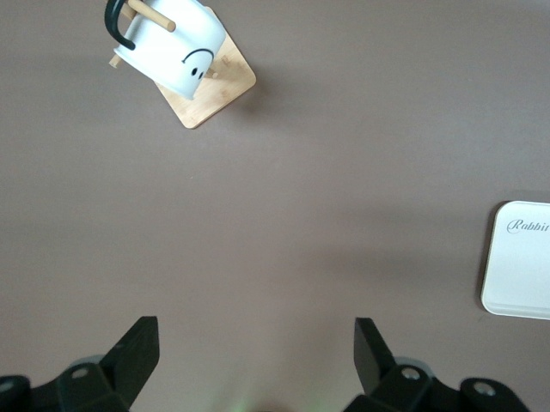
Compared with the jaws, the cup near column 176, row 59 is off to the left.
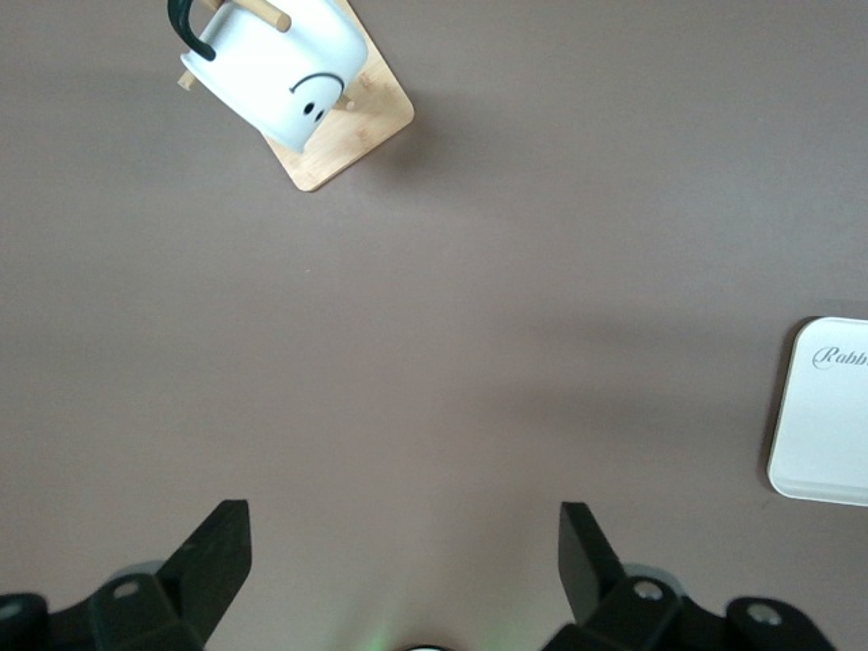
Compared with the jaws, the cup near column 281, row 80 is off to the left.
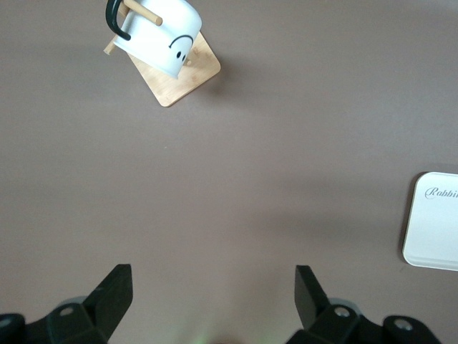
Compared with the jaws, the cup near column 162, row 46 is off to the left.
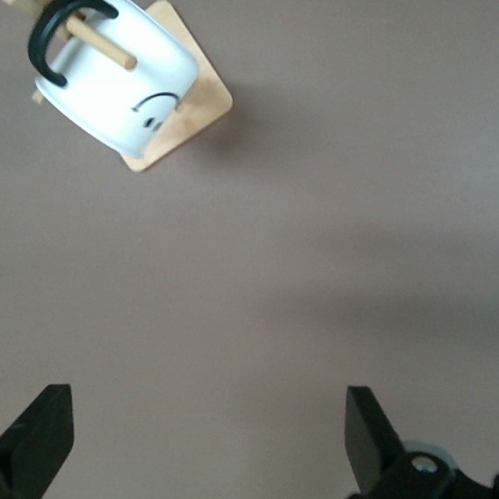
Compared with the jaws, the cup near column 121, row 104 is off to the left.
